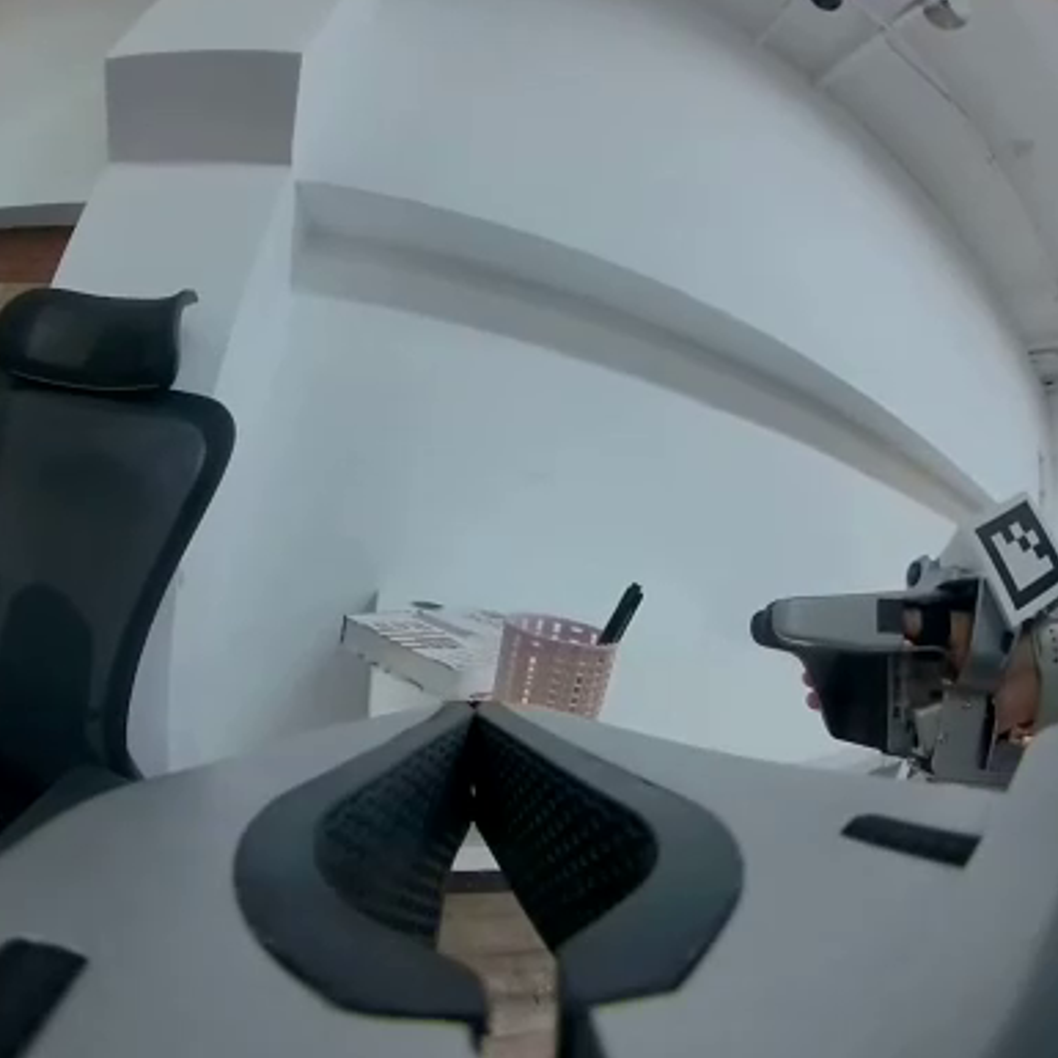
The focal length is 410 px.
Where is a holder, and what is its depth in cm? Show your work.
Pixel: (556, 666)
Opposite edges: (501, 654), (609, 674)
Apparent span = √((609 - 501)² + (674 - 654)²) = 110 px
Physical span ≈ 7.5 cm
Distance = focal length · physical span / apparent span = 410 · 7.5 / 110 = 28.0 cm
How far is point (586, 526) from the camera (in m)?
0.892
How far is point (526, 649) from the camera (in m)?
0.272
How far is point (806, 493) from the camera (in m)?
1.054
